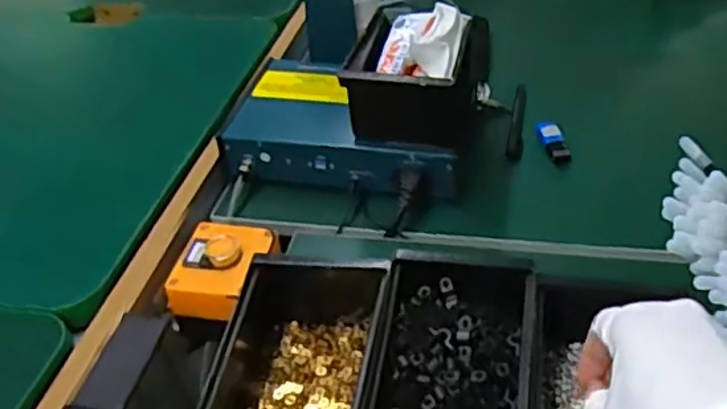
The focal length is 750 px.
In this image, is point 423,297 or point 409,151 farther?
point 409,151

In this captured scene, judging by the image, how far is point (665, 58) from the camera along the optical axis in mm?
1085

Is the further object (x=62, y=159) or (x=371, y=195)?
(x=62, y=159)

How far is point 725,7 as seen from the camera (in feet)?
3.343

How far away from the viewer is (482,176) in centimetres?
72.4

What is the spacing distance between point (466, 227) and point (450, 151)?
7.0cm

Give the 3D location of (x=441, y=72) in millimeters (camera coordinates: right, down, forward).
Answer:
(71, -121, 670)

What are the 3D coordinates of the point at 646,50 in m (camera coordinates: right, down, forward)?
(0.435, -0.235, 1.102)

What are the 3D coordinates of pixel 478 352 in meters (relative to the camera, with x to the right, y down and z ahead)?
(0.077, 0.099, 0.501)

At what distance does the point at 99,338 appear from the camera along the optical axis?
566 mm

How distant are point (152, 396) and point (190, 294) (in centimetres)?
8.3

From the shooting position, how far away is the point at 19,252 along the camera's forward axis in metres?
0.765

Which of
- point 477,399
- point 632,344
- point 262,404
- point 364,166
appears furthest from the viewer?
point 364,166

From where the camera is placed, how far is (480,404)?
1.588 feet

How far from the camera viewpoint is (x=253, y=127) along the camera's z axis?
2.405 ft

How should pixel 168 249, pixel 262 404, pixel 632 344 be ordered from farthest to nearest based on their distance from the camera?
pixel 168 249 > pixel 262 404 > pixel 632 344

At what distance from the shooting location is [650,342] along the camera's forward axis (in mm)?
353

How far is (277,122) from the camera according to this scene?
0.744m

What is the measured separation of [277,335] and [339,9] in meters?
0.404

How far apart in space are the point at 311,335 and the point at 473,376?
14.2 centimetres

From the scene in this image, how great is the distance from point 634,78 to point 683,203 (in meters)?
0.678

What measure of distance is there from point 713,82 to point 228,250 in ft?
2.579
